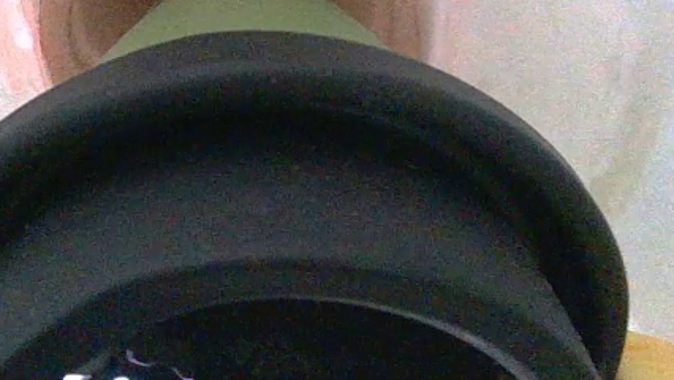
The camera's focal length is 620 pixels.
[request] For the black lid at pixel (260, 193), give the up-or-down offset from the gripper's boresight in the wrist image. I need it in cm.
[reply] Looks like 4.3 cm up.
